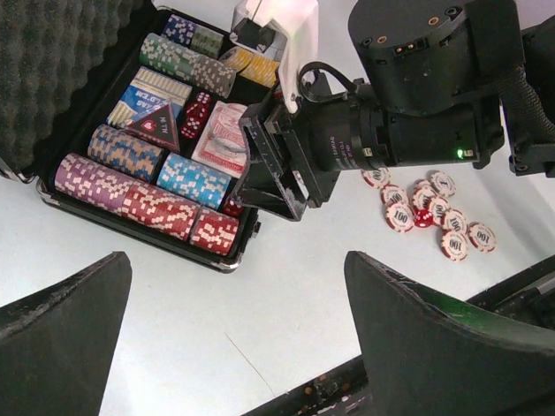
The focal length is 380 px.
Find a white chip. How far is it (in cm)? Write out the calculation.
Position in the image: (441, 180)
Edge pixels: (433, 173), (453, 194)
Size in the image = √((453 − 433)² + (194 − 173)²) = 29 px
Physical size ≈ 3.9 cm
Distance = focal length × physical size / size in the image = 380 × 3.9 / 29 = 51.1 cm
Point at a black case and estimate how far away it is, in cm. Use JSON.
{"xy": [95, 99], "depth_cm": 39.8}
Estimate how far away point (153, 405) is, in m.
0.333
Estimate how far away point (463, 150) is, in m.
0.223
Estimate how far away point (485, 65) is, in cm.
18.6
